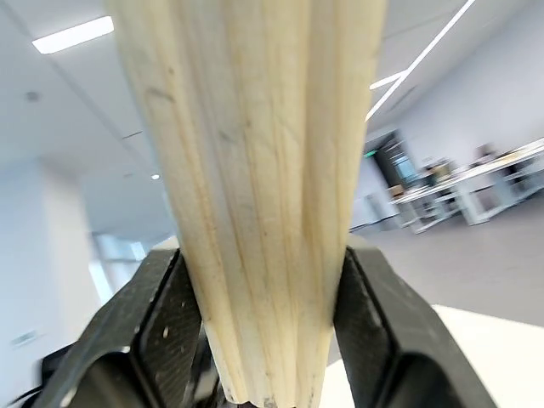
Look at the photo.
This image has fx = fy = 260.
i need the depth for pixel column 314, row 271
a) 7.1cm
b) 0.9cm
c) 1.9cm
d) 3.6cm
a) 7.1cm
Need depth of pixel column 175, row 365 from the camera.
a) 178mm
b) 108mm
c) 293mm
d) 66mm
d) 66mm
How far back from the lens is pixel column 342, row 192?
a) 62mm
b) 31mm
a) 62mm
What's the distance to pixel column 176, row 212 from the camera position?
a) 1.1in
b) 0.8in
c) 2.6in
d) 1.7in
c) 2.6in
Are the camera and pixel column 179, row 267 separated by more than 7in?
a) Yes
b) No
b) No
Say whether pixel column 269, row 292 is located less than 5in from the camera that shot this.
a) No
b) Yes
b) Yes
